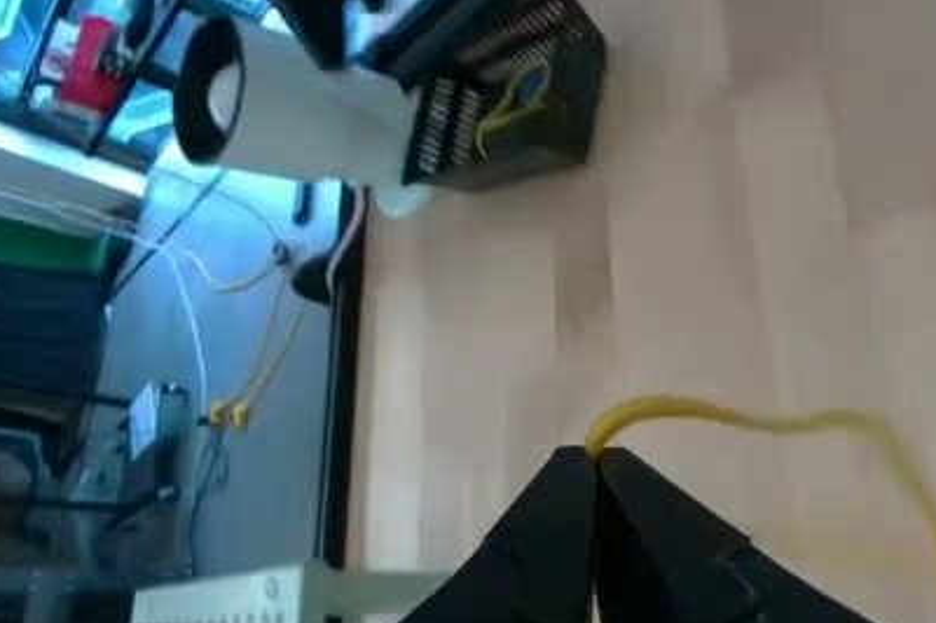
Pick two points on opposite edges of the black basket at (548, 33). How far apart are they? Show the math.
Actual span ~ 12.1 cm
Edges: (493, 186), (524, 1)
Apparent span = sqrt((524 - 493)**2 + (186 - 1)**2) = 188 px
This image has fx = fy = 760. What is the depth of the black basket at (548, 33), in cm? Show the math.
Distance from the camera = focal length * actual span / apparent span = 760 * 12.1 / 188 = 48.9 cm
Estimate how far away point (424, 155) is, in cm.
56.4
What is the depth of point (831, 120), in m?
0.361
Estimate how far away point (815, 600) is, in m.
0.064
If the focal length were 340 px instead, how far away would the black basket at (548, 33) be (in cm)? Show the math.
Distance from the camera = focal length * actual span / apparent span = 340 * 12.1 / 188 = 21.9 cm
